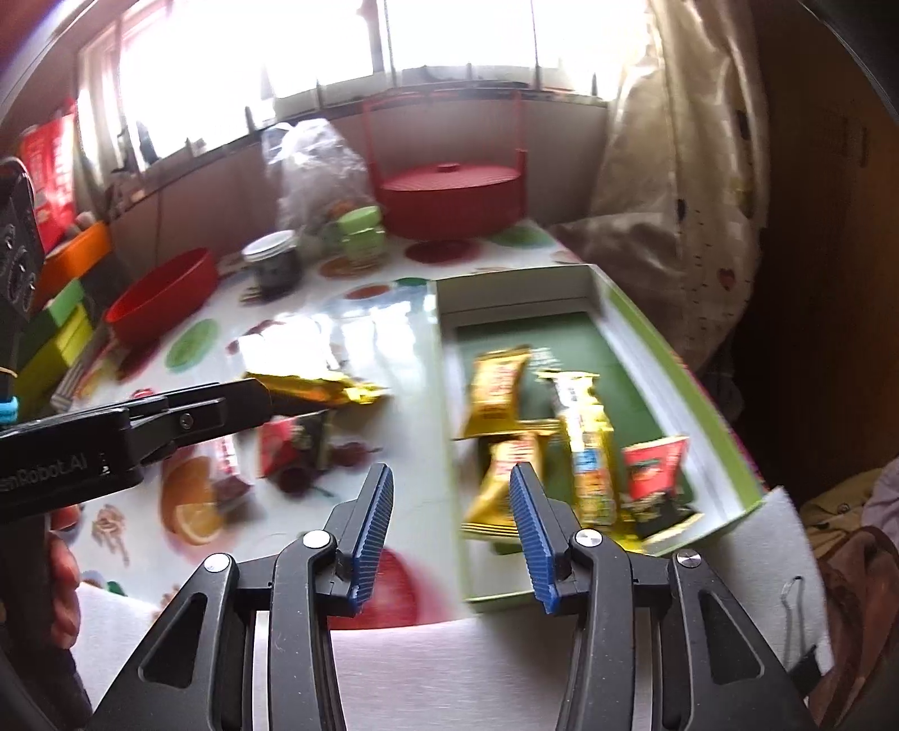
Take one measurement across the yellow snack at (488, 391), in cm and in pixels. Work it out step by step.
True size ~ 2.9 cm
Opposite edges: (470, 388), (517, 396)
Size in pixels = sqrt((517 - 470)**2 + (396 - 388)**2) = 48 px
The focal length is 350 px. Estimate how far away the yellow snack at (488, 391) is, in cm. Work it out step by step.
Depth = focal length * true size / size in pixels = 350 * 2.9 / 48 = 21.1 cm
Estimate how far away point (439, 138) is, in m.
0.512
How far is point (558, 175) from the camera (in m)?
0.595
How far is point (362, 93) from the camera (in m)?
0.460
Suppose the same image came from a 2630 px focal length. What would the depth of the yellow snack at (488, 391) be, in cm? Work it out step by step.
Depth = focal length * true size / size in pixels = 2630 * 2.9 / 48 = 158.9 cm
